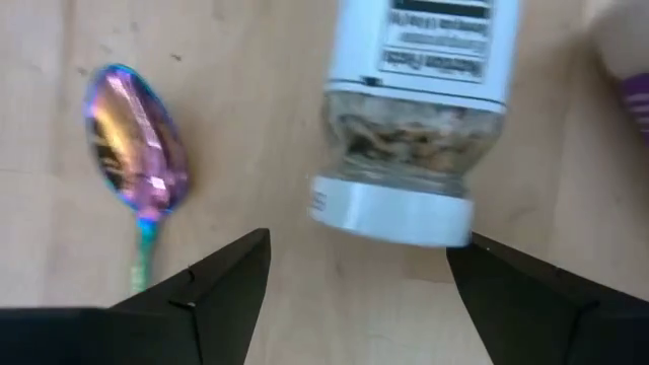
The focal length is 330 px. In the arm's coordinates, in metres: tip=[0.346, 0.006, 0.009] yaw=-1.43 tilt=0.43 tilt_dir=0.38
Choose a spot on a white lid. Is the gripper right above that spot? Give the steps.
White lid: at (398, 216)
Going straight down, the gripper lands at: (358, 237)
Gap right in the image ≈ 0.010 m
Gap up in the image ≈ 0.009 m
Image right, in the arm's axes = (cos(yaw), sin(yaw)) = (cos(-1.43), sin(-1.43)) = (0.140, -0.990)
Image up, in the arm's axes = (-sin(yaw), cos(yaw)) = (0.990, 0.140)
Move = gap right · image right + gap up · image up = 0.010 · (0.140, -0.990) + 0.009 · (0.990, 0.140) = (0.010, -0.009) m
New position = tip + move = (0.346, 0.006) + (0.010, -0.009) = (0.356, -0.003) m
Distance to move = √(0.010² + (-0.009)²) = 0.013 m
Lined up (within 0.02 m)? 0.013 < 0.02, so yes
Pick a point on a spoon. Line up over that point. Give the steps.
Spoon: at (136, 146)
Going straight down, the gripper lands at: (358, 237)
Gap right in the image ≈ -0.072 m
Gap up in the image ≈ 0.030 m
Image right, in the arm's axes = (cos(yaw), sin(yaw)) = (cos(-1.43), sin(-1.43)) = (0.140, -0.990)
Image up, in the arm's axes = (-sin(yaw), cos(yaw)) = (0.990, 0.140)
Move = gap right · image right + gap up · image up = -0.072 · (0.140, -0.990) + 0.030 · (0.990, 0.140) = (0.020, 0.075) m
New position = tip + move = (0.346, 0.006) + (0.020, 0.075) = (0.366, 0.081) m
Distance to move = √(0.020² + 0.075²) = 0.078 m
Lined up to begin with (within 0.02 m)? 0.078 ≥ 0.02, so no
